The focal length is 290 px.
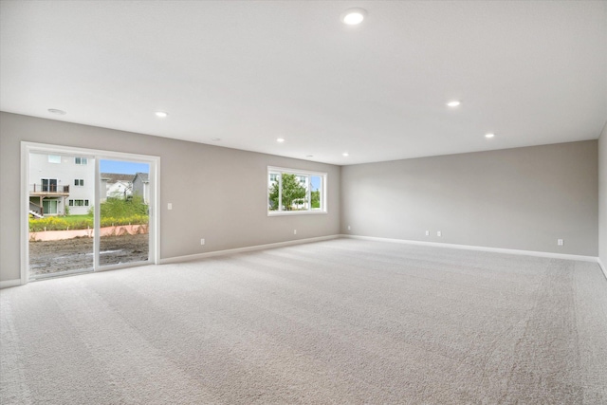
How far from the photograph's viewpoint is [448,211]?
7594 millimetres

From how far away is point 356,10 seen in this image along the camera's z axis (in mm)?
1930

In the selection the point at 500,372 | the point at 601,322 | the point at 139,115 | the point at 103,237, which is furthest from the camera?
the point at 103,237

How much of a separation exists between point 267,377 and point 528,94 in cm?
401

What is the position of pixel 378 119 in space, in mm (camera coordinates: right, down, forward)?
(1140, -1262, 4445)

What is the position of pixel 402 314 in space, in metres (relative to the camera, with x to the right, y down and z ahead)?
(1.06, 1.20, 3.15)

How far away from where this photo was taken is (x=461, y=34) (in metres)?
2.20

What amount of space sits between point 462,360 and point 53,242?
569cm

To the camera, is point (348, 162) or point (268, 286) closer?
point (268, 286)

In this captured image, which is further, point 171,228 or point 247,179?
point 247,179

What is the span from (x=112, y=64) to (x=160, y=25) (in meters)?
0.97

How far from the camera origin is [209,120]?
4559 millimetres

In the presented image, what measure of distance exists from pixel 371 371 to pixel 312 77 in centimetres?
266

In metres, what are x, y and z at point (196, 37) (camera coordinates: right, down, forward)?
(-0.82, -1.27, 2.27)

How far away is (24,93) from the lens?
3404 mm

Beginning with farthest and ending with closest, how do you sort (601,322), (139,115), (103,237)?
(103,237), (139,115), (601,322)

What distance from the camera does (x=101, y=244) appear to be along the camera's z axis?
5.01 m

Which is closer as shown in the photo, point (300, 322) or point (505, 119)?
point (300, 322)

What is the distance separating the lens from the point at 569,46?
2.36 metres

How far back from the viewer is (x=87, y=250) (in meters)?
4.93

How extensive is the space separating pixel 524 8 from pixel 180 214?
5730mm

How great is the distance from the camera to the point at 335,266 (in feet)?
17.8

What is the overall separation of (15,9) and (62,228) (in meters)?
3.73
